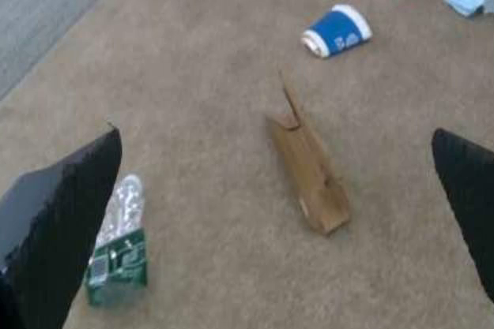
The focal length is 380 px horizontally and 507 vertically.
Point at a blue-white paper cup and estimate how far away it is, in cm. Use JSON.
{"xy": [342, 28], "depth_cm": 76.8}
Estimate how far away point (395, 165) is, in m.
0.56
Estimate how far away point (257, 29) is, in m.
0.85
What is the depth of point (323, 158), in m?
0.57
